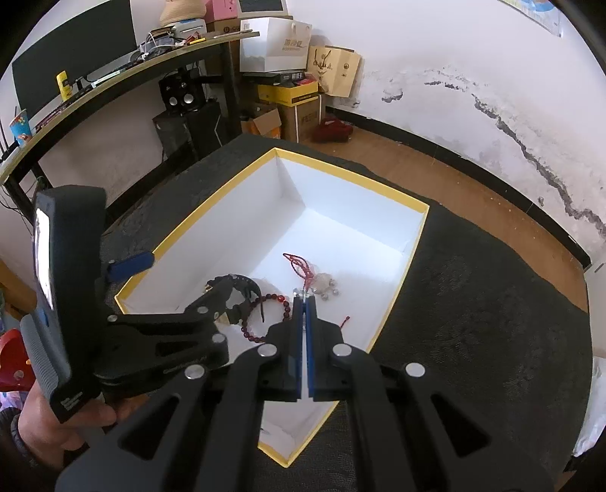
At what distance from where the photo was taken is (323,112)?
1355mm

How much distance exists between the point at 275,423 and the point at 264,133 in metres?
1.212

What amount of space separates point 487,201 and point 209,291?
1.552 meters

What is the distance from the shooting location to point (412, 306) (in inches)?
11.57

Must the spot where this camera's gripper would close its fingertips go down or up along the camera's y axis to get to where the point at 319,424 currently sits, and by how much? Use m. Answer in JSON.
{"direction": "down", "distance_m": 0.093}

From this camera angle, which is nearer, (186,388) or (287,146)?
(186,388)

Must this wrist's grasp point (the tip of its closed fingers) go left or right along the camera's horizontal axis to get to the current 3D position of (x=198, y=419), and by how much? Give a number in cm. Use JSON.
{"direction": "left", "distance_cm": 3.1}

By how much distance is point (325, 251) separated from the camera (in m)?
0.346

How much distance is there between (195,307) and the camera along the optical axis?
0.444 ft

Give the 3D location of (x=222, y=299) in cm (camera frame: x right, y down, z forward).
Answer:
(-5.9, 3.7, 15.8)

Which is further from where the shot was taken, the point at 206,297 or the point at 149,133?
the point at 149,133

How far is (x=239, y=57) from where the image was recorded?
93.0cm

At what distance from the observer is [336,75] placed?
113.9cm

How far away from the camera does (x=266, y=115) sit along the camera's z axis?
1.055m

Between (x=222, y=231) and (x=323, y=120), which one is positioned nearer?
(x=222, y=231)

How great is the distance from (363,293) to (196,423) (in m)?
0.283

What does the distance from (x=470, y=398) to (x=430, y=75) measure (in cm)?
151.2

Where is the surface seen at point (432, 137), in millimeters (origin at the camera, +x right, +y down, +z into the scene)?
(838, -722, 1219)

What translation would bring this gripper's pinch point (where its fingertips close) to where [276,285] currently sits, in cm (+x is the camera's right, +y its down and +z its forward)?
(-3.9, 1.4, 18.8)

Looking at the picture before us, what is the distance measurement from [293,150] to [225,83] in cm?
55.7

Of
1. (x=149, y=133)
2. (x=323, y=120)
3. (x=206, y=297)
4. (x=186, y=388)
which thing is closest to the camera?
(x=186, y=388)

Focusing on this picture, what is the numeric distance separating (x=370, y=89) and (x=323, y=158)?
3.910ft

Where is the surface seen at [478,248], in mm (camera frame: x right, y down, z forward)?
(328, -1, 348)

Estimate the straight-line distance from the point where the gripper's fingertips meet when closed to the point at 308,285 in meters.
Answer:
0.185

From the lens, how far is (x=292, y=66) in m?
1.104

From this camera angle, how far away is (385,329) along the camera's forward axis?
0.277m

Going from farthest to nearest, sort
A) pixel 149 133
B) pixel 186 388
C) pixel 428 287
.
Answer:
pixel 149 133 → pixel 428 287 → pixel 186 388
